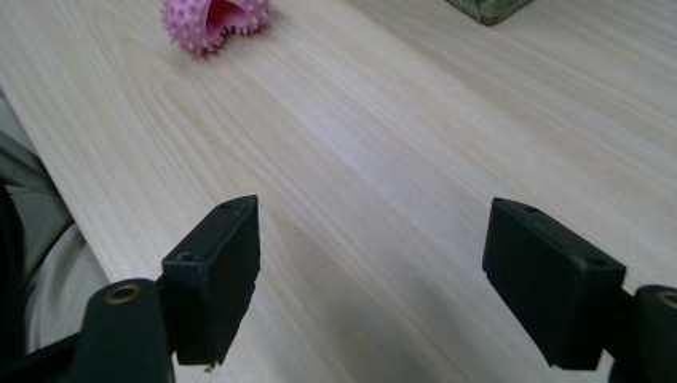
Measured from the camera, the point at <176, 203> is 6 in away.
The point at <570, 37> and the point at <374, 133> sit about 5 in from each other.
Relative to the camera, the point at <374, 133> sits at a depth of 6 in.
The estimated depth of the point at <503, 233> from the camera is 4 in.
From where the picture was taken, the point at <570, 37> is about 7 in away.
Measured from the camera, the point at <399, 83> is 7 in away.
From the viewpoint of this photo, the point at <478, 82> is 7 in away.
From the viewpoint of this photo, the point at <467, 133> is 6 in away.
